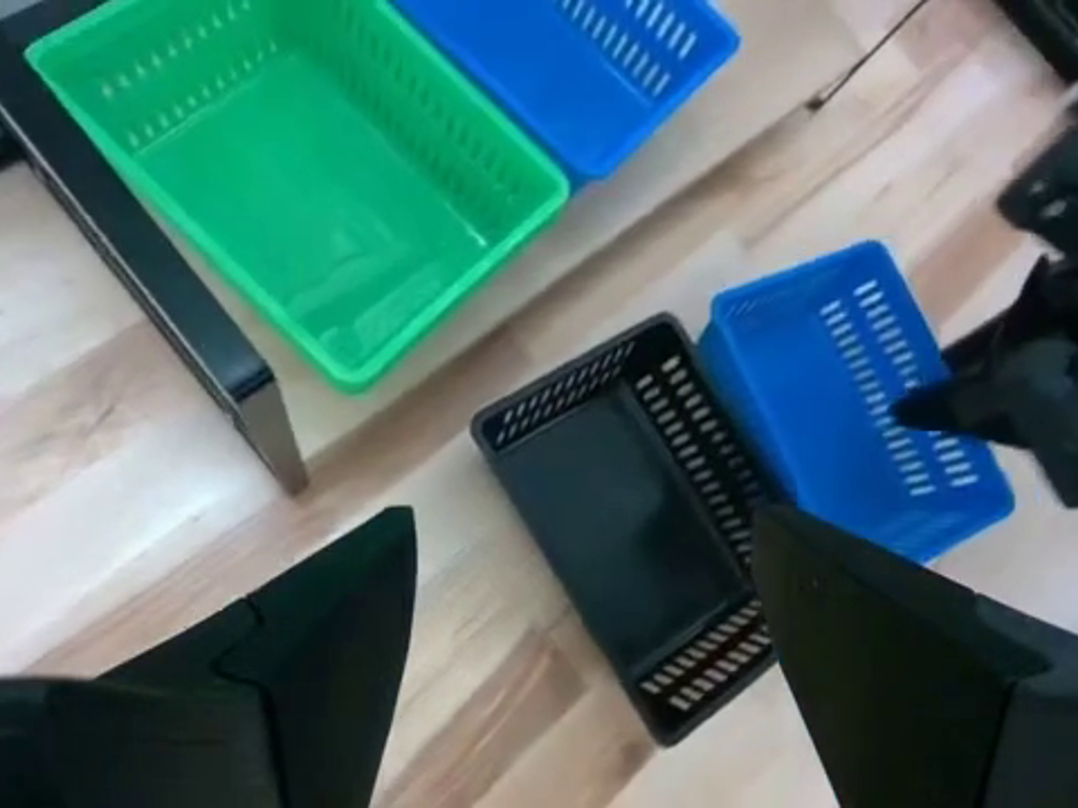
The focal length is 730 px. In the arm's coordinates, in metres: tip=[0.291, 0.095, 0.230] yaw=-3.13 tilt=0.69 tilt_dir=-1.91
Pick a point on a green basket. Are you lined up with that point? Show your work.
Green basket: pixel (281, 115)
Going straight down, the gripper lands at: (399, 600)
Error right in the picture ≈ -0.065 m
Error up in the picture ≈ 0.198 m
Picture right, in the arm's axes = (cos(yaw), sin(yaw)) = (cos(-3.13), sin(-3.13)) = (-1.000, -0.012)
Picture up, in the arm's axes = (-sin(yaw), cos(yaw)) = (0.012, -1.000)
Move = error right × picture right + error up × picture up = -0.065 × (-1.000, -0.012) + 0.198 × (0.012, -1.000) = (0.067, -0.197) m
Target = tip + move = (0.291, 0.095) + (0.067, -0.197) = (0.358, -0.102) m
Distance to move = √(0.067² + (-0.197)²) = 0.208 m
Lined up (within 0.02 m)? 0.208 ≥ 0.02, so no
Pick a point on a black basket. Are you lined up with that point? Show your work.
Black basket: pixel (627, 467)
Going straight down, the gripper lands at: (399, 600)
Error right in the picture ≈ 0.115 m
Error up in the picture ≈ 0.067 m
Picture right, in the arm's axes = (cos(yaw), sin(yaw)) = (cos(-3.13), sin(-3.13)) = (-1.000, -0.012)
Picture up, in the arm's axes = (-sin(yaw), cos(yaw)) = (0.012, -1.000)
Move = error right × picture right + error up × picture up = 0.115 × (-1.000, -0.012) + 0.067 × (0.012, -1.000) = (-0.114, -0.068) m
Target = tip + move = (0.291, 0.095) + (-0.114, -0.068) = (0.177, 0.027) m
Distance to move = √((-0.114)² + (-0.068)²) = 0.133 m
Lined up (within 0.02 m)? 0.133 ≥ 0.02, so no
